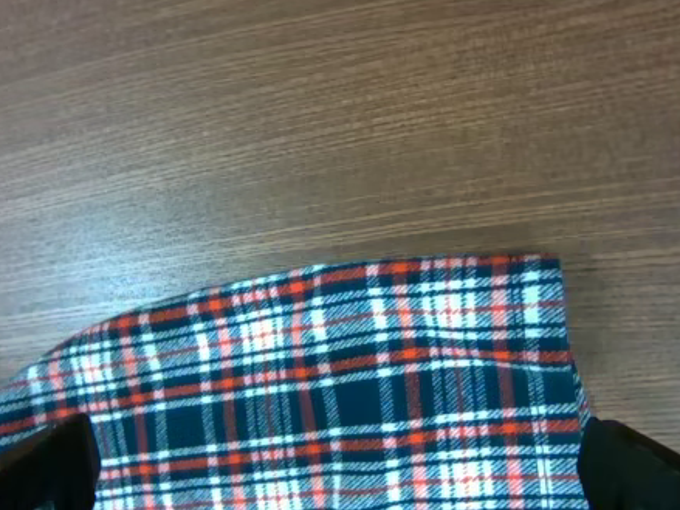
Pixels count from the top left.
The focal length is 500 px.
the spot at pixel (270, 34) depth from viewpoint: 249mm
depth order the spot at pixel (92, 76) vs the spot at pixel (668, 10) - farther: The spot at pixel (92, 76)
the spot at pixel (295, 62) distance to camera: 244mm
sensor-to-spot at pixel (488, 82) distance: 218mm
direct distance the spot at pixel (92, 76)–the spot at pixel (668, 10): 280mm
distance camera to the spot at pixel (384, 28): 233mm
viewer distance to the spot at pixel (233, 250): 246mm
